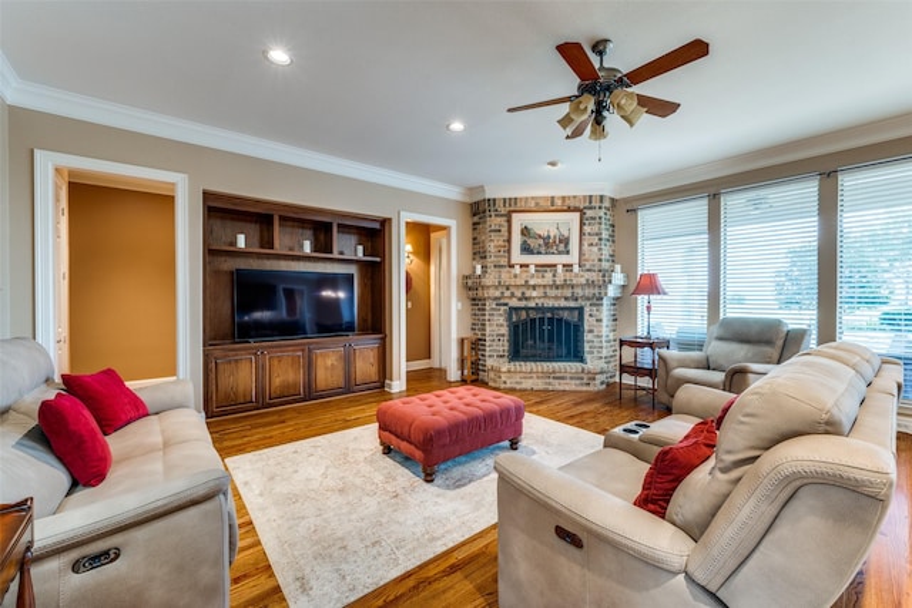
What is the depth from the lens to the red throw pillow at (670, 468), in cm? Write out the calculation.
Opposite edges: (711, 418), (642, 510)
Real size across the view ~ 35.8 cm
Size in the image = sqrt((711 - 642)**2 + (510 - 418)**2) = 115 px
Focal length ~ 380 px
Depth = focal length * real size / size in the image = 380 * 35.8 / 115 = 118.3 cm
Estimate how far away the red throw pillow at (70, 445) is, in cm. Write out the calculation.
Opposite edges: (51, 397), (100, 484)
Real size across the view ~ 40.3 cm
Size in the image = sqrt((100 - 51)**2 + (484 - 397)**2) = 100 px
Depth = focal length * real size / size in the image = 380 * 40.3 / 100 = 153.1 cm
